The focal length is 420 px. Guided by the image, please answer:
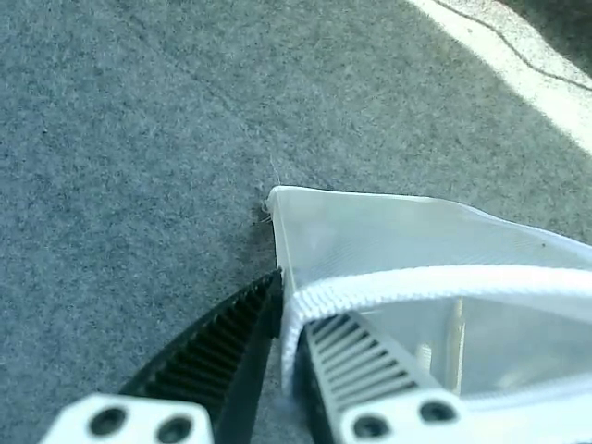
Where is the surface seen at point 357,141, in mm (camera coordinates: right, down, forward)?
(46, -60, 310)

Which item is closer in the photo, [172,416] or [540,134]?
[172,416]

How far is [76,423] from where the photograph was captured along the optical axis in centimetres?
7.0

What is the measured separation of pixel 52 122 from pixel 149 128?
71mm

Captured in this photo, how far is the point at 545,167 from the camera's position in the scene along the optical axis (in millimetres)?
311

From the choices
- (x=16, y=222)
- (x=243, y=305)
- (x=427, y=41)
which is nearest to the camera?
(x=243, y=305)

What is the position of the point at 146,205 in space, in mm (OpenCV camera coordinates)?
(-107, -11, 301)

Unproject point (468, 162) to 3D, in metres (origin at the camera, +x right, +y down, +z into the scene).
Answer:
(0.128, -0.044, 0.310)

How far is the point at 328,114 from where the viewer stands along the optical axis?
12.33 inches

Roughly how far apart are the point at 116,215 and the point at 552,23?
36.4cm

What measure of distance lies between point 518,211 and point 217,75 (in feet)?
0.799

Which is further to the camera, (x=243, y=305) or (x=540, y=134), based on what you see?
(x=540, y=134)

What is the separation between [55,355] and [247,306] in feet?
0.766

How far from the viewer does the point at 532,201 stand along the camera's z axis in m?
0.307

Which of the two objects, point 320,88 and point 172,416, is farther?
point 320,88

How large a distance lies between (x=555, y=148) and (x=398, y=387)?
300 millimetres

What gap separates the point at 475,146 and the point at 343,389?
275mm

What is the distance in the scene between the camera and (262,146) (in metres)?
0.309

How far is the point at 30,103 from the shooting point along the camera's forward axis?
0.310 meters

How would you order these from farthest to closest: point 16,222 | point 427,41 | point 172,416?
point 427,41 → point 16,222 → point 172,416

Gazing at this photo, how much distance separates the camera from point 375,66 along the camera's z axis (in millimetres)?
319

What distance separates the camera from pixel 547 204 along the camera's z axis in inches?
12.08

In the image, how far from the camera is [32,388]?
28.2 centimetres
